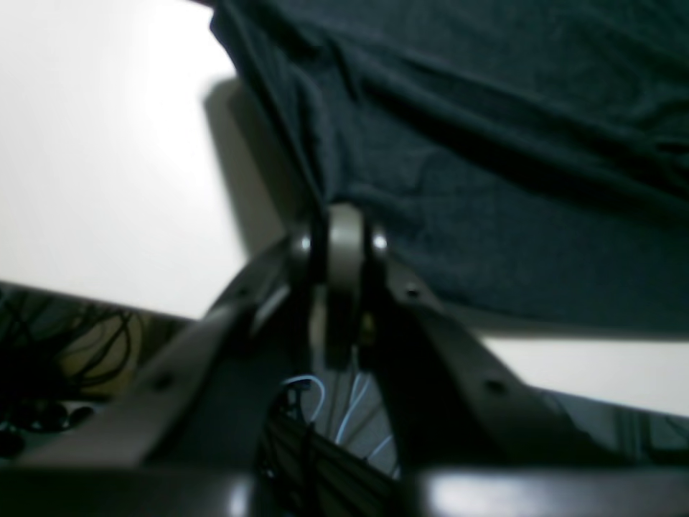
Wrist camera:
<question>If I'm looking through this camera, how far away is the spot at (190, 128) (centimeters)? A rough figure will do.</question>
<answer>14 centimeters.</answer>
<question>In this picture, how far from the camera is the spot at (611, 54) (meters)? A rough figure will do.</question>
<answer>0.23 meters.</answer>
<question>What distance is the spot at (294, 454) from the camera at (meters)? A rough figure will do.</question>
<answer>0.47 meters.</answer>
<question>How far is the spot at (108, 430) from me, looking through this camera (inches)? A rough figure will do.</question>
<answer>2 inches.</answer>
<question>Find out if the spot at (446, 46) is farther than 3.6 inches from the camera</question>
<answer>Yes.</answer>
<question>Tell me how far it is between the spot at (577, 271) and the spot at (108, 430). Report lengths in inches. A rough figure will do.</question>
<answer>8 inches.</answer>
